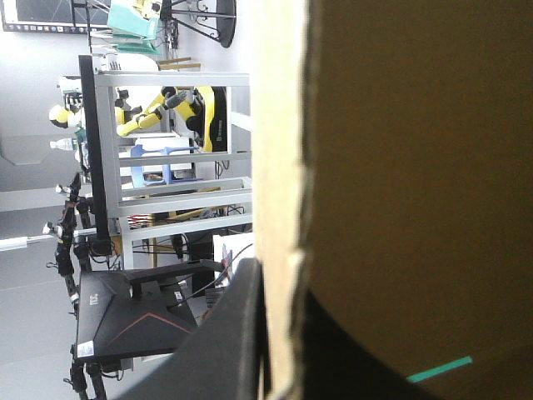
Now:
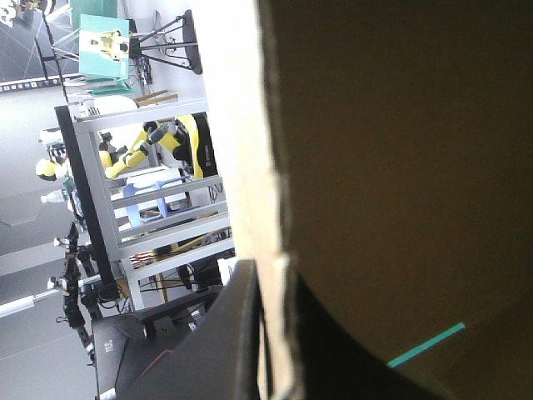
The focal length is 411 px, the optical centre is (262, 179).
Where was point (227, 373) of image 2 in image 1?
on the gripper
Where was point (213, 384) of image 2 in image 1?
on the gripper
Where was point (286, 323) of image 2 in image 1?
on the gripper
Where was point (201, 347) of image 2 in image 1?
on the gripper
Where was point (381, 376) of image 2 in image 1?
on the gripper
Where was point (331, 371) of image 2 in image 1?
on the gripper
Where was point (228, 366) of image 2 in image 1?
on the gripper
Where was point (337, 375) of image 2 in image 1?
on the gripper
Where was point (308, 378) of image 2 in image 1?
on the gripper
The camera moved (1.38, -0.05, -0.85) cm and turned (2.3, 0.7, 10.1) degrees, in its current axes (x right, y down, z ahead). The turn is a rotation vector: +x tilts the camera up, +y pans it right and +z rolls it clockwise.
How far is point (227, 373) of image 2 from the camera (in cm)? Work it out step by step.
Match in image 1: it moves with the camera, so can't triangulate
Estimated depth ≈ 6.4 cm
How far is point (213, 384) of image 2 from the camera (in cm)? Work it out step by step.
Match in image 1: it moves with the camera, so can't triangulate
Estimated depth ≈ 6.1 cm
